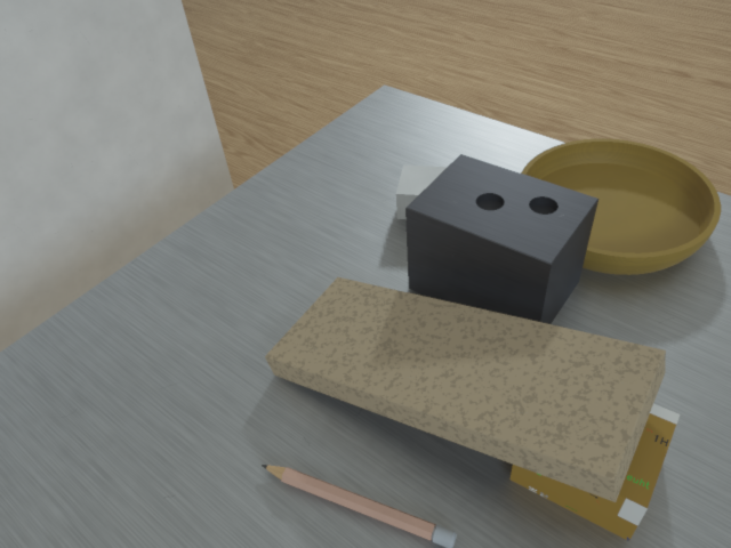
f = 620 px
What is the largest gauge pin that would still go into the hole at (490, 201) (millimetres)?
15 mm

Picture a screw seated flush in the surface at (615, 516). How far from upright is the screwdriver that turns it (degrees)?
90°

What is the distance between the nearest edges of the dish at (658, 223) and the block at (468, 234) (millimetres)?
5 mm

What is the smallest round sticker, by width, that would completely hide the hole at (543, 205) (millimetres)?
15 mm

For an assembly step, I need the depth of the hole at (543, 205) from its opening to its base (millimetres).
6 mm

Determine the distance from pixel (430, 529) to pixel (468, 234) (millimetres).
143 mm

